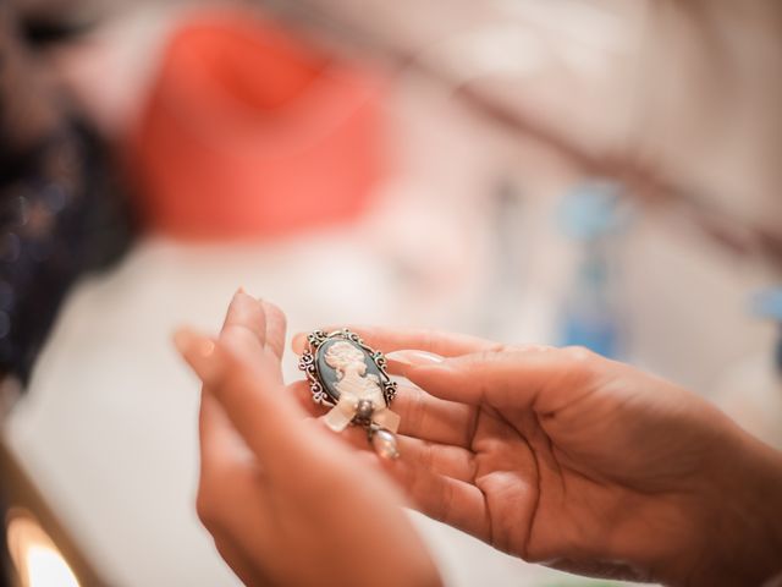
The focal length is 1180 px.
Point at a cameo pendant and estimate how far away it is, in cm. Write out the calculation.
Position in the image: (352, 387)
Edges: (315, 330), (397, 455)
Span in pixels = sqrt((397 - 315)**2 + (455 - 330)**2) = 149 px
True span ~ 4.8 cm
Distance = focal length * true span / span in pixels = 1180 * 4.8 / 149 = 38.0 cm
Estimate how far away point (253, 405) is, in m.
0.328
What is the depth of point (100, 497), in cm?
52.9
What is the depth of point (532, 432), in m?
0.412
